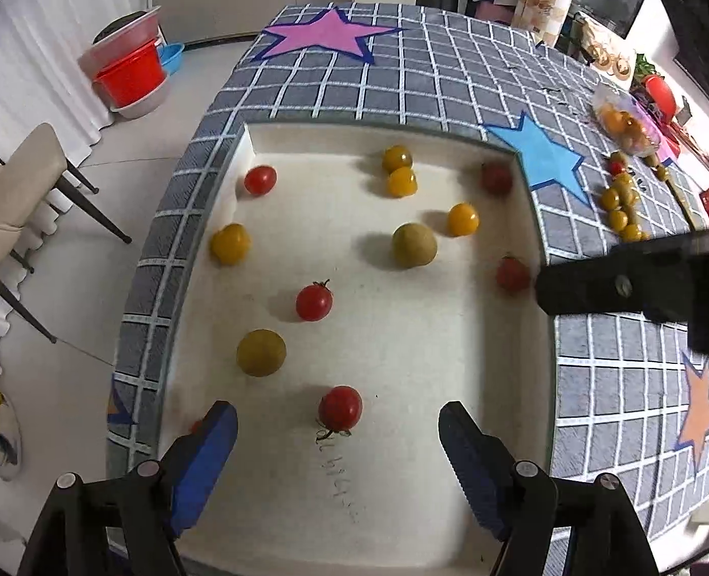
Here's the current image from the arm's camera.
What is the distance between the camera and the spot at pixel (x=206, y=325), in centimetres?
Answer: I'd estimate 17.7 centimetres.
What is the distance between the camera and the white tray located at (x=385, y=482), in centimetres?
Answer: I'd estimate 14.8 centimetres.
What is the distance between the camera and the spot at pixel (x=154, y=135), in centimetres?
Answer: I'd estimate 101.8 centimetres.
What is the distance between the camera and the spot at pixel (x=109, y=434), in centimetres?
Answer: I'd estimate 14.9 centimetres.
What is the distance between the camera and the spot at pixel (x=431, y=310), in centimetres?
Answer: I'd estimate 18.7 centimetres.
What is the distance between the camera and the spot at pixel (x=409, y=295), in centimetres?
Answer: I'd estimate 19.0 centimetres.
